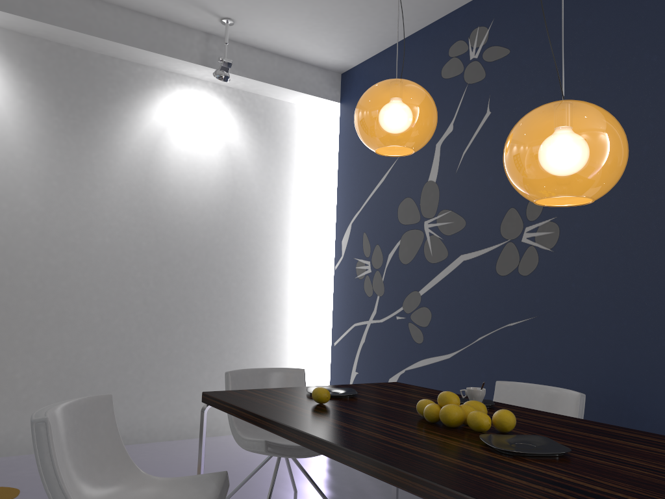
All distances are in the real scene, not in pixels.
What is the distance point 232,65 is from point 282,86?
0.51m

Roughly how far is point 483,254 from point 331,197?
230 centimetres

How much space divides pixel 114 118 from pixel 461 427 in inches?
157

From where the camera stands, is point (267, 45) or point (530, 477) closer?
point (530, 477)

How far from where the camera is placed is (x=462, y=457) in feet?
5.18

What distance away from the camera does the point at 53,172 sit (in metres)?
4.52

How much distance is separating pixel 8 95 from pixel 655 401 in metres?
4.79

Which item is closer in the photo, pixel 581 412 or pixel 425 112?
pixel 425 112

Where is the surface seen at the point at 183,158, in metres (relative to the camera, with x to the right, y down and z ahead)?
(-1.32, -0.81, 5.11)

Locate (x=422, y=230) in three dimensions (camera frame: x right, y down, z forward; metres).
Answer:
(0.71, -0.15, 4.55)

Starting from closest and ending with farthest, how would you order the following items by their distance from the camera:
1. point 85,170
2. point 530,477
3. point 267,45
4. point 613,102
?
point 530,477 < point 613,102 < point 85,170 < point 267,45

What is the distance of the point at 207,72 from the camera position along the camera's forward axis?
200 inches

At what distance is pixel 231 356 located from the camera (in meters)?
5.25

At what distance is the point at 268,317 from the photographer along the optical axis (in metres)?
5.48

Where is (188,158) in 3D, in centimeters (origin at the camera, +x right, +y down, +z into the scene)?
(-129, -81, 513)

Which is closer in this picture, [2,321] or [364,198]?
[2,321]

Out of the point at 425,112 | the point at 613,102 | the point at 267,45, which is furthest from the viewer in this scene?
the point at 267,45

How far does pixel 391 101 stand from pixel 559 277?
1.80m

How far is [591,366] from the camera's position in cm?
326

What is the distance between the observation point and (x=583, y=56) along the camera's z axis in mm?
3477

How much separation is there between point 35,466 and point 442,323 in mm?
3060

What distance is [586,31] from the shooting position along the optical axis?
347 cm

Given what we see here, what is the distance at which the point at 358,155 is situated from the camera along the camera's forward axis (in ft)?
17.7
